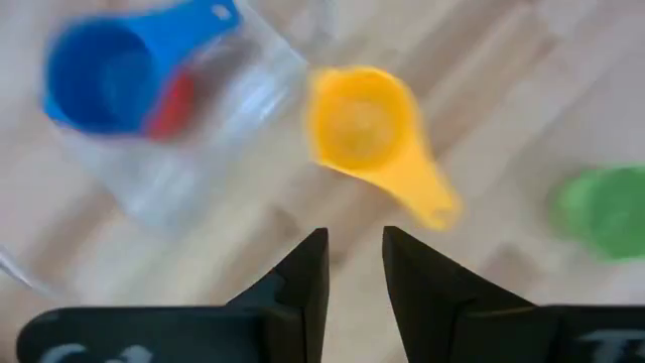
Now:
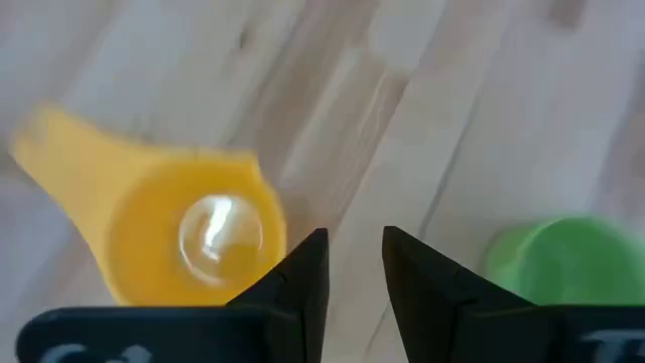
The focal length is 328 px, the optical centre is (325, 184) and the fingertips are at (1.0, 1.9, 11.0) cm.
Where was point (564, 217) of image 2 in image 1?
[623, 166]
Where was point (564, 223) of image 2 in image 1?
[625, 172]
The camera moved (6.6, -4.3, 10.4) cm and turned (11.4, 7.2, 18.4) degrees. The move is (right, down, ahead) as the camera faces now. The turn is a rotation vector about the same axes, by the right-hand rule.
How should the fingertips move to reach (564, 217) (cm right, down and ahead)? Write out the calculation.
Same point in image 1: (623, 166)
Lens distortion: small
Corrected for the turn = (623, 166) rotated by (-11.4, -7.2, -18.4) degrees = (543, 152)
Shift in y = 152 - 217 = -65 px
Pixels from centre = 152 - 184 = -32 px
Depth = (focal length × move down - pixels from centre × move ahead) / shift = (328 × (-4.3) - (-32) × 10.4) / (-65) = (-1410.4 - (-332.8)) / (-65) = -1077.6 / (-65) = 16.6 cm
Right of the camera ≈ 12.3 cm
Down from the camera ≈ 1.7 cm
Offset = (right, down, depth) - fingertips = (12.3, 1.7, 16.6) - (1.0, 1.9, 11.0) = (11.3, -0.2, 5.6) cm
Would closing now pinch that exact spot? no
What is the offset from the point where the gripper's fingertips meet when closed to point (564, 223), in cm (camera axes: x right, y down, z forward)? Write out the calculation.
Same point in image 1: (625, 172)
Lens distortion: small
Corrected for the turn = (625, 172) rotated by (-11.4, -7.2, -18.4) degrees = (547, 156)
Shift in y = 156 - 223 = -67 px
Pixels from centre = 156 - 184 = -28 px
Depth = (focal length × move down - pixels from centre × move ahead) / shift = (328 × (-4.3) - (-28) × 10.4) / (-67) = (-1410.4 - (-291.2)) / (-67) = -1119.2 / (-67) = 16.7 cm
Right of the camera ≈ 12.4 cm
Down from the camera ≈ 2.0 cm
Offset = (right, down, depth) - fingertips = (12.4, 2.0, 16.7) - (1.0, 1.9, 11.0) = (11.4, 0.1, 5.7) cm
Would closing now pinch that exact spot? no
